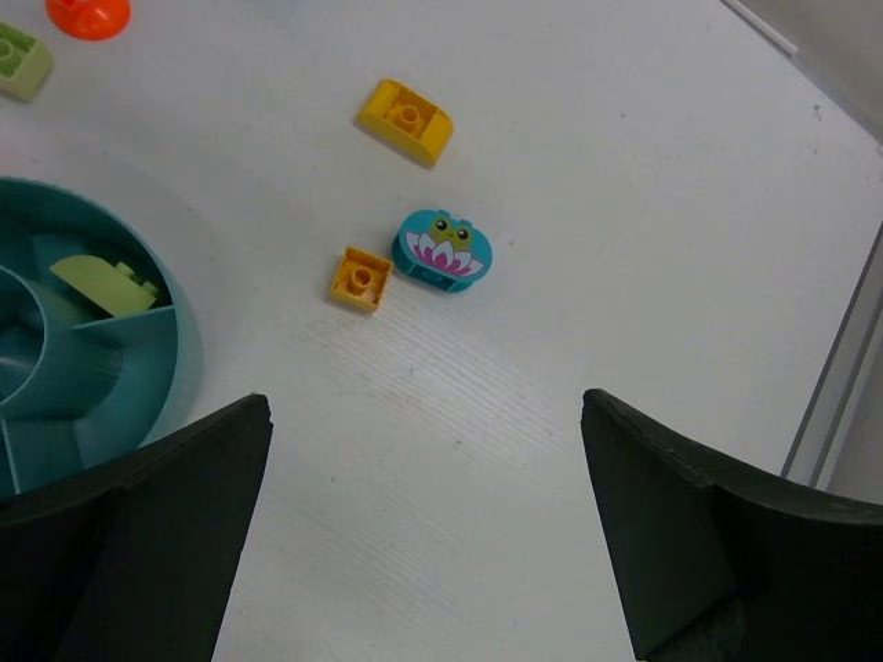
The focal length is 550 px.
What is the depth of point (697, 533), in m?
0.081
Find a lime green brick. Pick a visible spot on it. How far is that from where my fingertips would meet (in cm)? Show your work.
Where the fingertips would meet: at (425, 405), depth ≈ 14.9 cm
Lime green brick: at (25, 61), depth ≈ 31.0 cm
Ahead = object depth - fingertip depth = 31.0 - 14.9 = 16.1 cm
Right of the fingertips ≈ -23.5 cm
Down from the fingertips ≈ -17.6 cm
Straight-line distance = sqrt(ahead^2 + right^2 + down^2) = sqrt(16.1^2 + (-23.5)^2 + (-17.6)^2) = 33.5 cm
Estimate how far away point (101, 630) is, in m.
0.076
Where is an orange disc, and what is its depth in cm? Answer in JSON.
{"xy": [84, 19], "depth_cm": 33.5}
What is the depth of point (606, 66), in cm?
44.5
